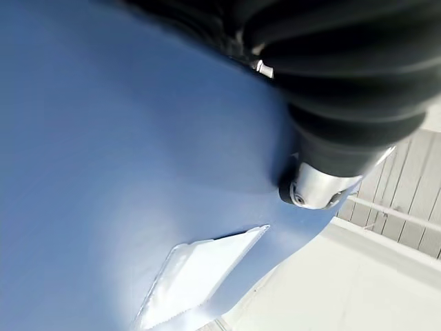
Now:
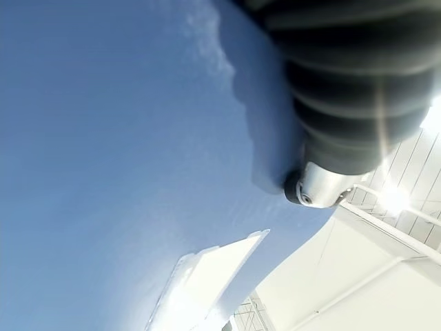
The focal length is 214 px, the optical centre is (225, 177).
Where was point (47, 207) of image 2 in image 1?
out of view
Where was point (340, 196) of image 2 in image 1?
on the gripper
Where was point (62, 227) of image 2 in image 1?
out of view
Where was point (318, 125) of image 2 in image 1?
on the gripper
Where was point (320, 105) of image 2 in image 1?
on the gripper
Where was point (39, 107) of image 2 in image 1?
out of view
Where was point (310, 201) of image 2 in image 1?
on the gripper
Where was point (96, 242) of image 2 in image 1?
out of view
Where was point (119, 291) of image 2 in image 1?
out of view
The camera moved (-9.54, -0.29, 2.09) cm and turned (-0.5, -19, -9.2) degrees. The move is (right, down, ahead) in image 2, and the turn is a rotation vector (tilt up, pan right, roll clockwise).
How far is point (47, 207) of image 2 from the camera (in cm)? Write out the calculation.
Match in image 1: out of view, so can't triangulate
Estimated depth: about 6.5 cm
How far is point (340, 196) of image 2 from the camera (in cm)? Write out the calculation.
Match in image 1: it moves with the camera, so can't triangulate
Estimated depth: about 9.9 cm
